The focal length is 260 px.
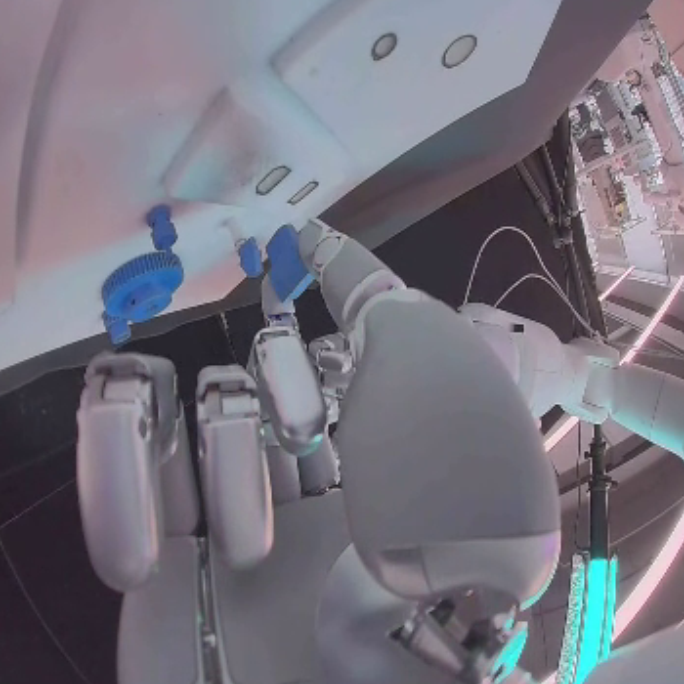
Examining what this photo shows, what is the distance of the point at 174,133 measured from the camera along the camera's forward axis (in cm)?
8.1

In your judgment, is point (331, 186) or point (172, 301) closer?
point (331, 186)

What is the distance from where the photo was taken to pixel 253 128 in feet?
0.326

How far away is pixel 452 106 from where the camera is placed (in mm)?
157

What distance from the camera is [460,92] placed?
5.54 inches

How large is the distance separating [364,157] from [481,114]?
0.132 metres

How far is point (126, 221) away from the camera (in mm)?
104

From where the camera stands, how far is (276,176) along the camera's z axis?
143 millimetres

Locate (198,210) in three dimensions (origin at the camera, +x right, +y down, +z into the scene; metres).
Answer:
(-0.088, -0.064, 0.139)

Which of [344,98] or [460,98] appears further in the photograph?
[460,98]

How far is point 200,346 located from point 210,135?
0.854 meters

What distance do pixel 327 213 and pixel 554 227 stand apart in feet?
1.969

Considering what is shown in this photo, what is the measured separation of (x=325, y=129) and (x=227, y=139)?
5.7 cm

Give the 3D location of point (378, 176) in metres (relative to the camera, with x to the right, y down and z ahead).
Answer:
(0.036, -0.133, 0.242)

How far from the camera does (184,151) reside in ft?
0.297

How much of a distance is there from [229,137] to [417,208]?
1.430 ft

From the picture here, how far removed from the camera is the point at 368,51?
0.275 ft

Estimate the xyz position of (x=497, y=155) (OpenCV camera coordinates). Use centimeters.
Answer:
(25.9, -24.9, 35.0)

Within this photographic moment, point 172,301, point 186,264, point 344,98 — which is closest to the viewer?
point 344,98

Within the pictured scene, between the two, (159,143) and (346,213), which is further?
(346,213)

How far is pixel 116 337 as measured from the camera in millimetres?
162

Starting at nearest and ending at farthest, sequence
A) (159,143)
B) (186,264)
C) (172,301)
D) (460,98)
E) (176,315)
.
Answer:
(159,143)
(460,98)
(186,264)
(172,301)
(176,315)

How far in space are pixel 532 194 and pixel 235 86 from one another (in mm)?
703
